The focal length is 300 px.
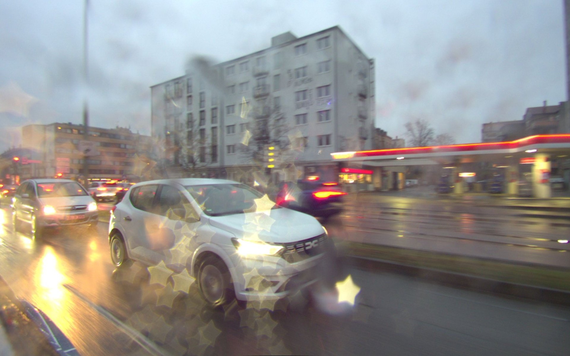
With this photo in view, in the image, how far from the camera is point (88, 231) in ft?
29.8

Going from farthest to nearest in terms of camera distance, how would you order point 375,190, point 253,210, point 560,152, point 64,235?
point 375,190
point 560,152
point 64,235
point 253,210

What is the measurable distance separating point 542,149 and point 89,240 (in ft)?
91.4

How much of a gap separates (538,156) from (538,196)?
6.99 metres

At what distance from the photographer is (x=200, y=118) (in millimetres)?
46084

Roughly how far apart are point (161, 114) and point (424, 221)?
49.6 metres

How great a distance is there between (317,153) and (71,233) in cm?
2770

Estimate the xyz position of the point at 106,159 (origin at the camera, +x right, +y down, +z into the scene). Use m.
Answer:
(-8.45, -0.82, 14.37)

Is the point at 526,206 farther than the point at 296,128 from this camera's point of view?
No

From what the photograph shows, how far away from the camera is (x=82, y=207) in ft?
32.5

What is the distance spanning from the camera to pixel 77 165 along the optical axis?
13729 millimetres

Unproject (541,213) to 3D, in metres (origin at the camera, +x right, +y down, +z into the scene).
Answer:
(12.98, 1.78, 14.71)

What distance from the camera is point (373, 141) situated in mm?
42695

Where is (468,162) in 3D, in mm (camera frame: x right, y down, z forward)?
(21996, -1639, 34712)

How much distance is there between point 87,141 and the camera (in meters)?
13.9

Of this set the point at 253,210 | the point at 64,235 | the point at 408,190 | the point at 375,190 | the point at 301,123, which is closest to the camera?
the point at 253,210

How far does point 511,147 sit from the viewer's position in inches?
910

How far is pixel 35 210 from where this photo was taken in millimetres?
9035

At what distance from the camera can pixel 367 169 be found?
41.2m

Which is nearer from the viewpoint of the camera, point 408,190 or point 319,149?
point 319,149

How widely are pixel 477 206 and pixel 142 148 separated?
65.6 ft

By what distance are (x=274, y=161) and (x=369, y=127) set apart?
19614 millimetres

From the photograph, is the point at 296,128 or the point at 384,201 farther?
the point at 296,128
